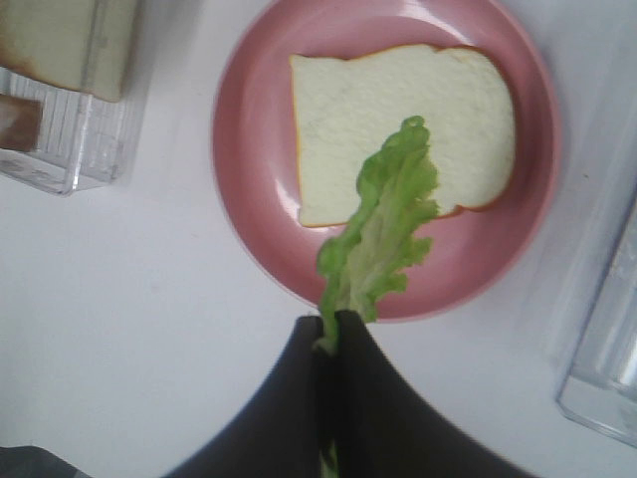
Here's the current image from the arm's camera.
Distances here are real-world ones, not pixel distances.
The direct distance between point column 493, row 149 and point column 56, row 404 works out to 15.6 in.
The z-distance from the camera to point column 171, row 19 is 14.1 in.
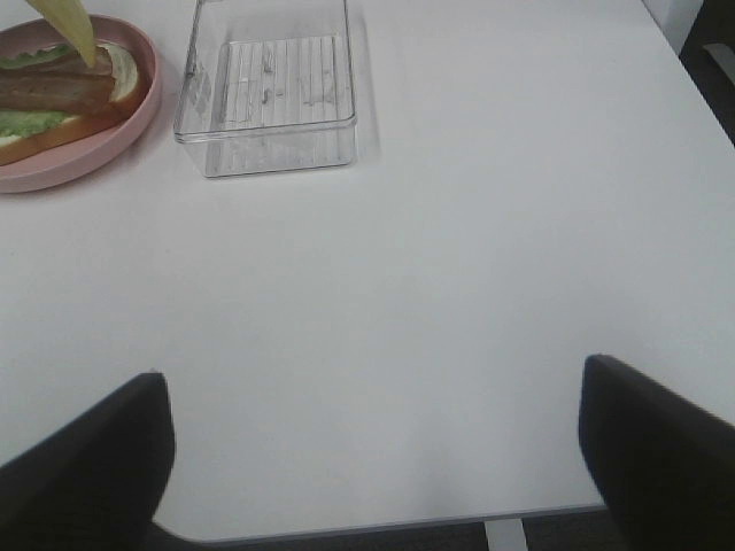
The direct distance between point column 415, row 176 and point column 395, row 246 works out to 2.6 in.
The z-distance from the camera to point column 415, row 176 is 17.2 in.
